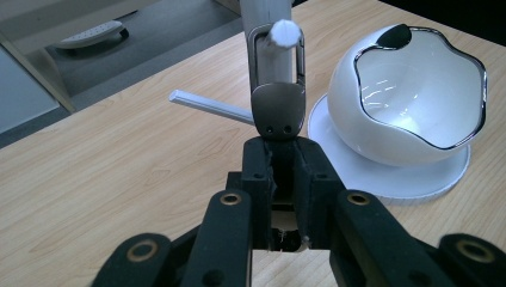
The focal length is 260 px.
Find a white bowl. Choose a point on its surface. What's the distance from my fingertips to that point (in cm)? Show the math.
Where the fingertips would meet: pixel (275, 160), depth ~ 11.4 cm
White bowl: pixel (408, 86), depth ~ 28.0 cm
Ahead = object depth - fingertip depth = 28.0 - 11.4 = 16.6 cm
Right of the fingertips ~ 15.9 cm
Down from the fingertips ~ -6.9 cm
Distance = sqrt(ahead**2 + right**2 + down**2) = sqrt(16.6**2 + 15.9**2 + (-6.9)**2) = 24.0 cm
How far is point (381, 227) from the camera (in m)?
0.06
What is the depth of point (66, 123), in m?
0.37
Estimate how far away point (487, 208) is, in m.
0.24
